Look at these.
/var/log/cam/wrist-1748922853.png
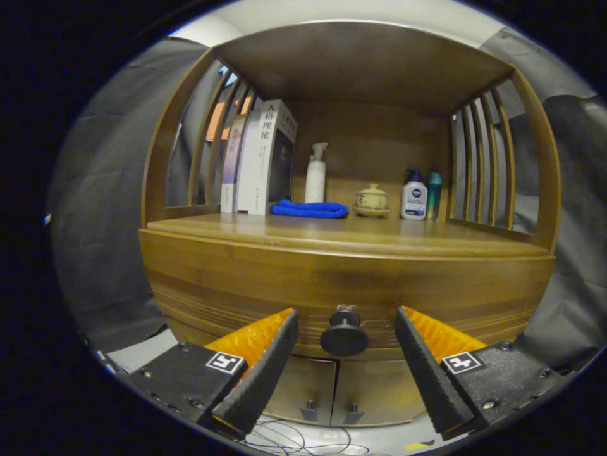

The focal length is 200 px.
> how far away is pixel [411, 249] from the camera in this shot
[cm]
It's roughly 15.0 centimeters from the lens.
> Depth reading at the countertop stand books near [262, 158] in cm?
Roughly 37.1 centimeters from the viewpoint.
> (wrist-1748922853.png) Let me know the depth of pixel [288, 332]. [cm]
Somewhere near 11.8 centimeters.
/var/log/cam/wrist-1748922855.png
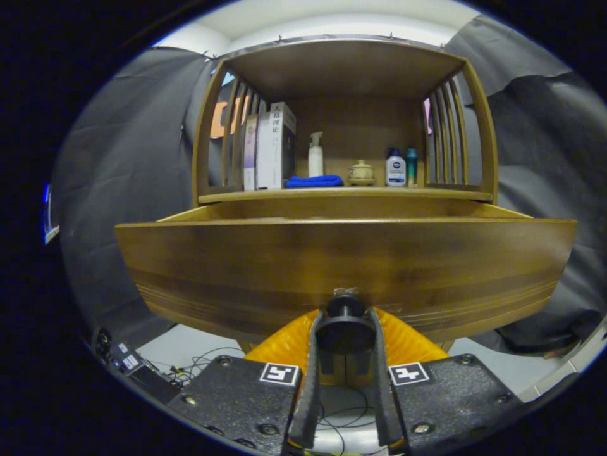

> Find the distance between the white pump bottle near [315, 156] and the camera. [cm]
The white pump bottle near [315, 156] sits about 59.1 centimeters away.
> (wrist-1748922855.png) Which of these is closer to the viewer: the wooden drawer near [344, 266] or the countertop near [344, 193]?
The wooden drawer is closer.
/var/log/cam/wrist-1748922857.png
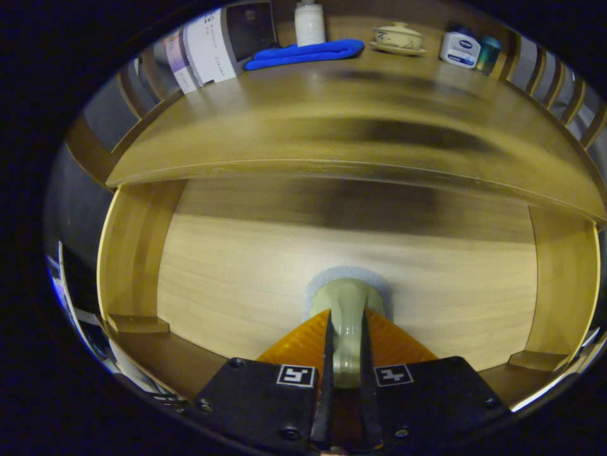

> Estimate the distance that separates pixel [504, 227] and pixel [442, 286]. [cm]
Somewhere around 13.7 centimeters.
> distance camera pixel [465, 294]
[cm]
Somewhere near 15.0 centimeters.
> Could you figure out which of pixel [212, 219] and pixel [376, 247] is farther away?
That would be pixel [212, 219].
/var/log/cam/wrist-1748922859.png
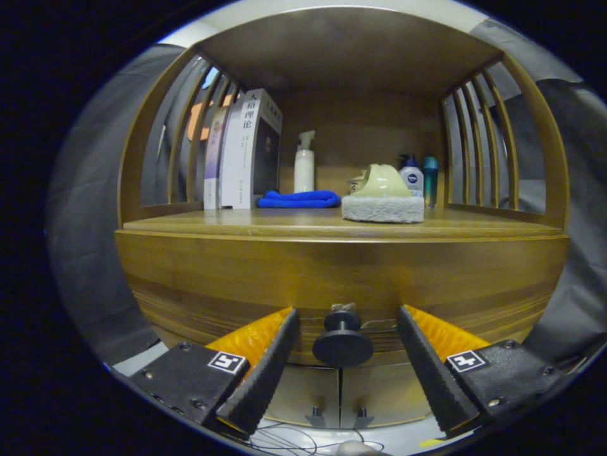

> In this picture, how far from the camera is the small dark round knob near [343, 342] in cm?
The depth is 9.7 centimeters.
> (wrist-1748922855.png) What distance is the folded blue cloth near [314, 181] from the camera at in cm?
Roughly 50.3 centimeters from the viewpoint.
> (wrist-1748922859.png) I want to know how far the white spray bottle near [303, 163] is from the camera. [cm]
Estimated at 43.7 centimeters.
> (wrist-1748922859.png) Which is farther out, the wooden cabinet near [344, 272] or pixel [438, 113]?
I think pixel [438, 113].
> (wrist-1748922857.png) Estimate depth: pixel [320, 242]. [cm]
Approximately 21.1 centimeters.
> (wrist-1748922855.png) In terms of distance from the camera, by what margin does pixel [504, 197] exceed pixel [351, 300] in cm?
By about 45.1 centimeters.
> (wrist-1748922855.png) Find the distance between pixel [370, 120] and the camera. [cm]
I'd estimate 57.1 centimeters.
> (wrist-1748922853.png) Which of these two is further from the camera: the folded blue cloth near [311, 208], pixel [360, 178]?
Pixel [360, 178] is the farther one.
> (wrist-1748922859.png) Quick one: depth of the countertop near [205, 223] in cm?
The depth is 16.5 centimeters.
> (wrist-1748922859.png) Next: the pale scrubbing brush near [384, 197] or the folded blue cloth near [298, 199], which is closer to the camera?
The pale scrubbing brush, it seems.
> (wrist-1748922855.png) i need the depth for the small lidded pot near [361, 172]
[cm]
Around 53.3 centimeters.
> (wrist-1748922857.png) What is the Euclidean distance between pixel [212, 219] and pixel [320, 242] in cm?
About 15.2 centimeters apart.
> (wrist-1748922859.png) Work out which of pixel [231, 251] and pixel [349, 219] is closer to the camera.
Pretty sure it's pixel [231, 251].
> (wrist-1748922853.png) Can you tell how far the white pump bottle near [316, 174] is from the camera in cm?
It's 47.4 centimeters away.
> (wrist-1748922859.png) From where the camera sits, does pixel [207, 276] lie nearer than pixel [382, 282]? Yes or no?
No
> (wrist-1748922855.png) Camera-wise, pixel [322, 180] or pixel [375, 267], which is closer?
Pixel [375, 267], I think.
